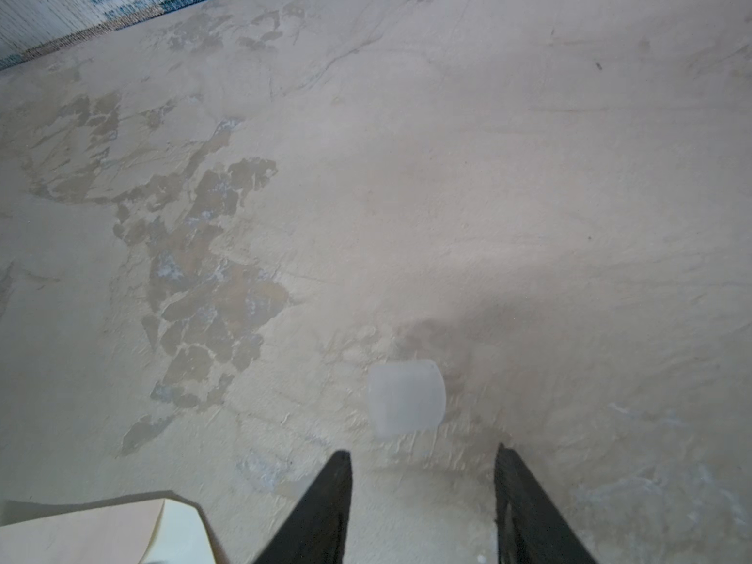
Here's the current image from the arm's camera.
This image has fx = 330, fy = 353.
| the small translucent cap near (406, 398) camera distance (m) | 0.147 |
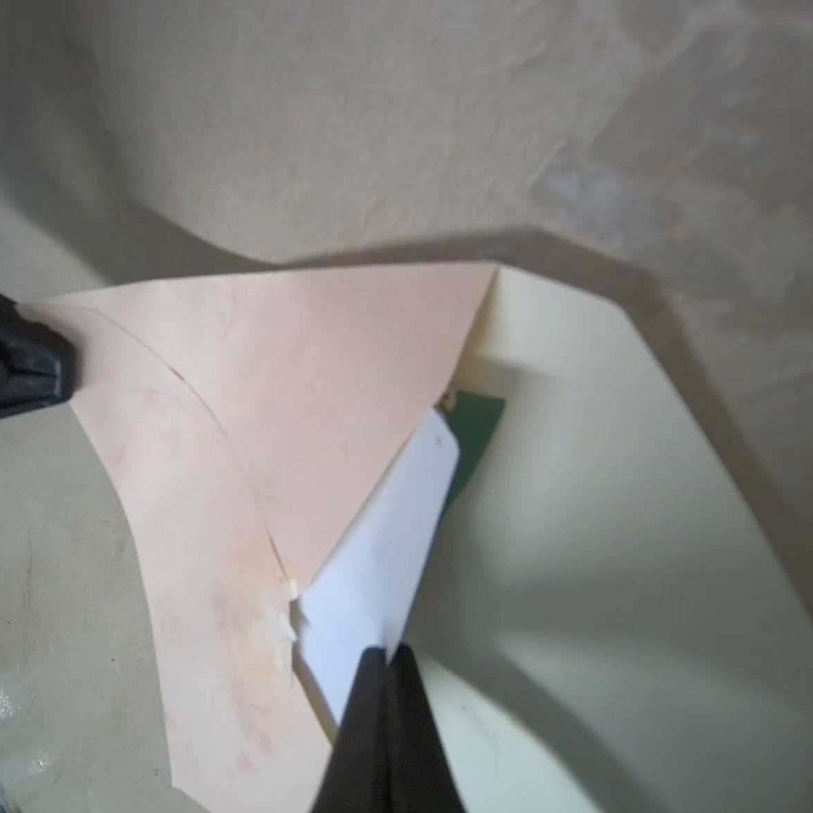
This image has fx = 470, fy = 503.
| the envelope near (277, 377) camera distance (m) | 0.101 |
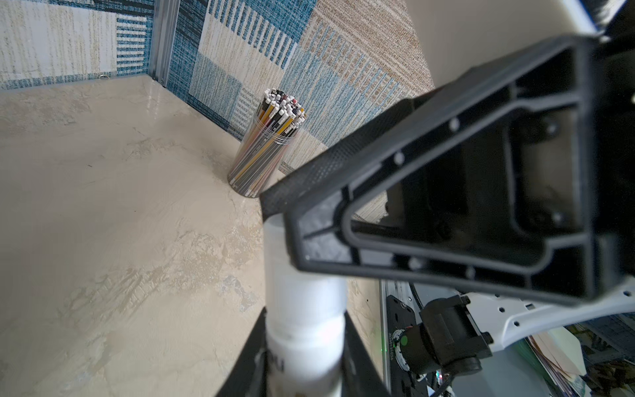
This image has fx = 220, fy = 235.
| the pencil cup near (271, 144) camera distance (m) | 0.384 |
